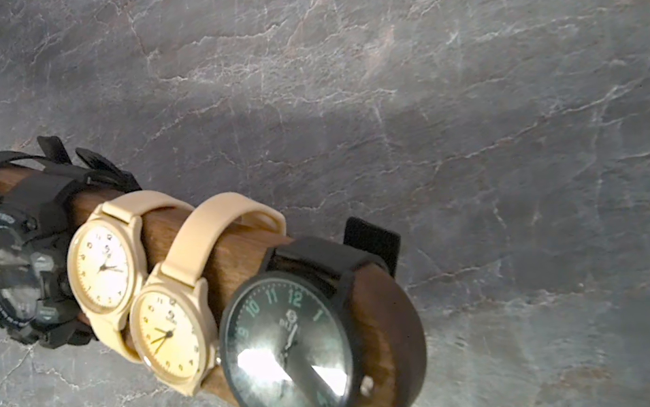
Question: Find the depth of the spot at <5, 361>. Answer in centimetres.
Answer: Roughly 29.8 centimetres.

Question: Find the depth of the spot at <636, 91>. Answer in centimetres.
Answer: Roughly 17.8 centimetres.

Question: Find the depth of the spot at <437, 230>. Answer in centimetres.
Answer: Roughly 19.6 centimetres.

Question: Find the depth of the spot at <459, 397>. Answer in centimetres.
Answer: Roughly 18.3 centimetres.

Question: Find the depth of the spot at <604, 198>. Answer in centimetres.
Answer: Roughly 17.7 centimetres.

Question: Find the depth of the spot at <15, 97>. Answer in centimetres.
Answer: Roughly 34.8 centimetres.

